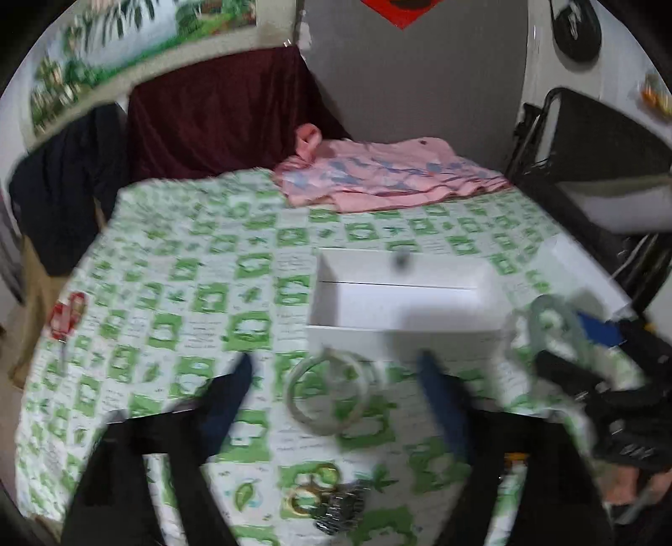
If you stretched a string from point (x=384, y=171) straight to point (x=419, y=460), how long would it be?
Answer:
473 millimeters
Tell me how far into the scene point (x=182, y=343) sits, measured from the camera.
Answer:
214 millimeters
Can you tell me which is farther away, point (x=421, y=399) or point (x=419, y=460)?
Answer:
point (x=421, y=399)
